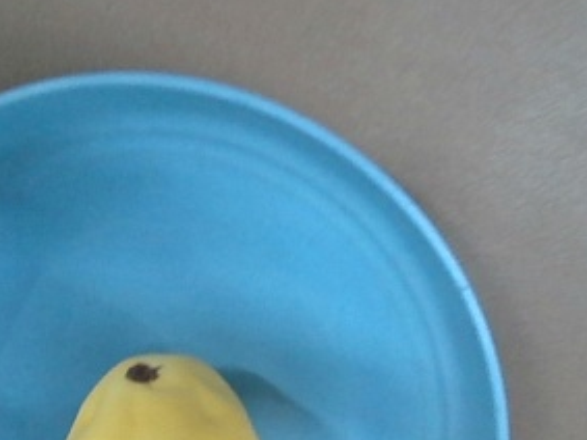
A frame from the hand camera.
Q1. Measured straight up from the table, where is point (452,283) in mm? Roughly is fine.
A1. 17 mm

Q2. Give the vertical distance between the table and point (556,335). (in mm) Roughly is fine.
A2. 0 mm

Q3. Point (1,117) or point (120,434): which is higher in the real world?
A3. point (120,434)

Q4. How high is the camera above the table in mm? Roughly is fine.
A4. 220 mm

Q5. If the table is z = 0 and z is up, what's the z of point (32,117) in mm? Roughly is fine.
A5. 19 mm

